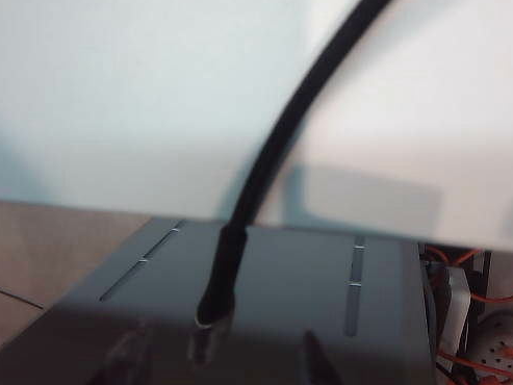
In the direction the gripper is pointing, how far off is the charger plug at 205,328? 0.008 meters
